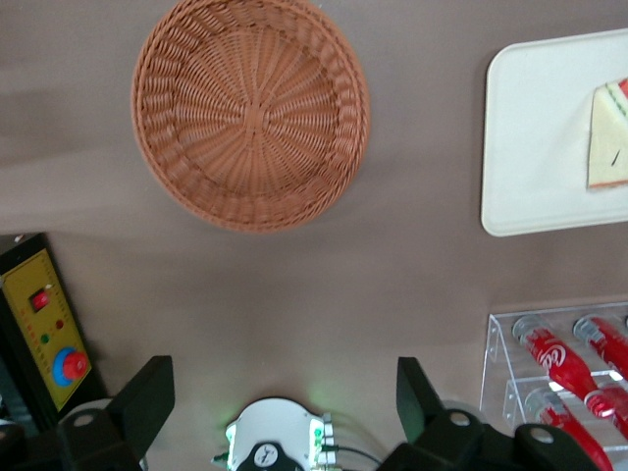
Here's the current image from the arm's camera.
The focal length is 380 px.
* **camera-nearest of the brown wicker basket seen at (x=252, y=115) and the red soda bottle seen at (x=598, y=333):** brown wicker basket
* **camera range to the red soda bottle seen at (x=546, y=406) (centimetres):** 57.8
